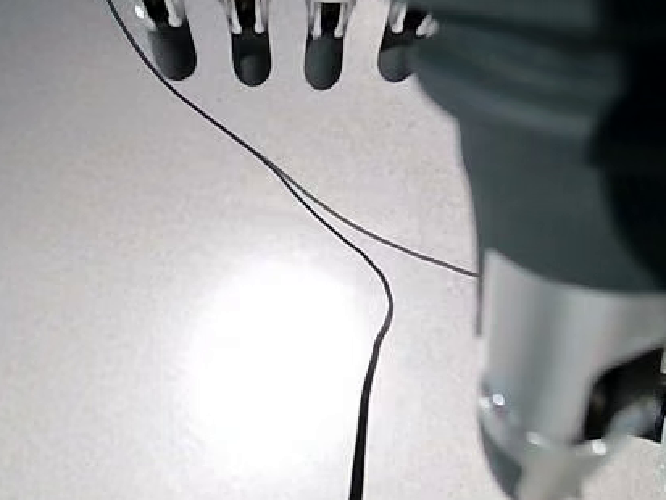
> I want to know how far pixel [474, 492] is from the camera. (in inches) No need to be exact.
Looks like 21 in.
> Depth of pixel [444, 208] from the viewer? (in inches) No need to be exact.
Looks like 24 in.
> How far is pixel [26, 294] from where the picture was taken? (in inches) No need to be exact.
Maybe 28 in.
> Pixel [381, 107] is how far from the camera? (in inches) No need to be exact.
Depth: 26 in.
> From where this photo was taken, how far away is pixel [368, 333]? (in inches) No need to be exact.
Depth: 24 in.
